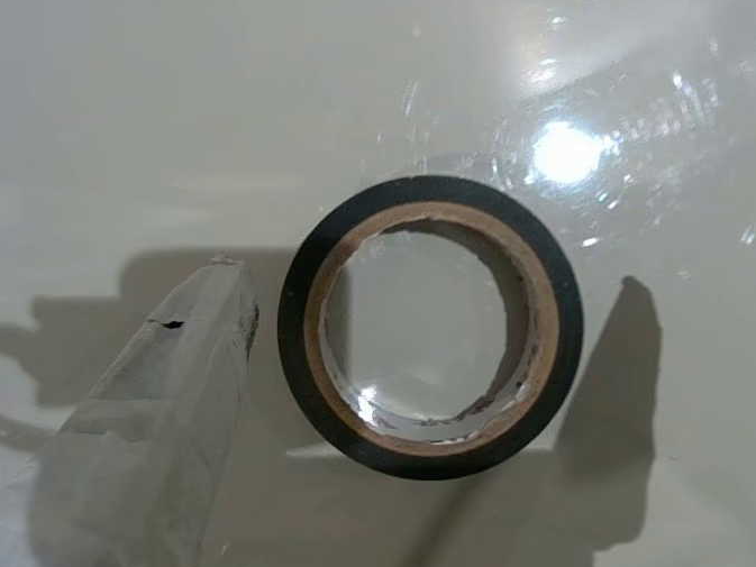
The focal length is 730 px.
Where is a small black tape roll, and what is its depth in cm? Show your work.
Location: (400, 458)
Edge pixels: (278, 327), (582, 327)
Size in pixels = 582 - 278 = 304 px
Actual size ≈ 7.0 cm
Depth = focal length × actual size / size in pixels = 730 × 7.0 / 304 = 16.8 cm
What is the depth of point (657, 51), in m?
0.182
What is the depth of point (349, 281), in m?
0.179
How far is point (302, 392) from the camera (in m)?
0.165
